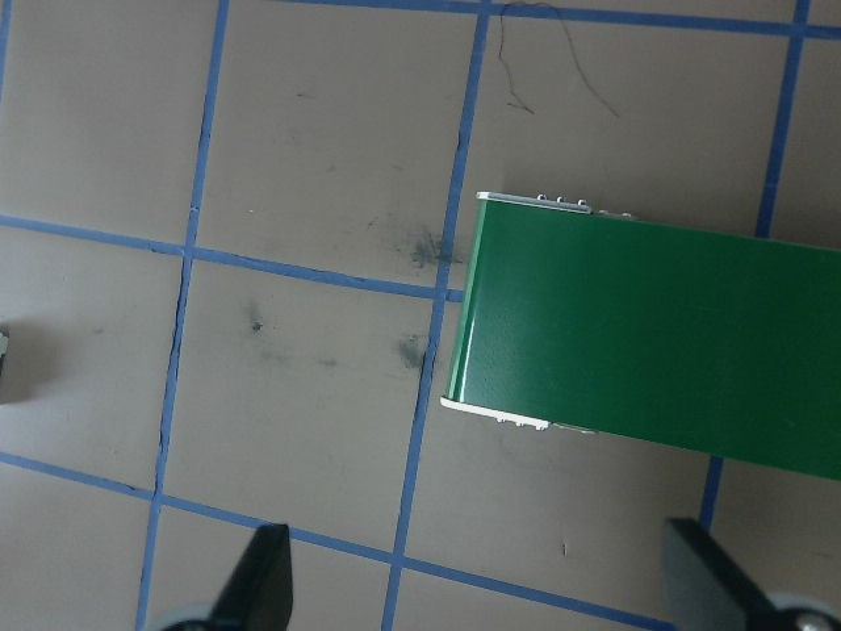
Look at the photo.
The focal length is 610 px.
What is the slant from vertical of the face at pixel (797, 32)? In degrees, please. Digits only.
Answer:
90
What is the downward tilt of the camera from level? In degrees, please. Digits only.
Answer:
77
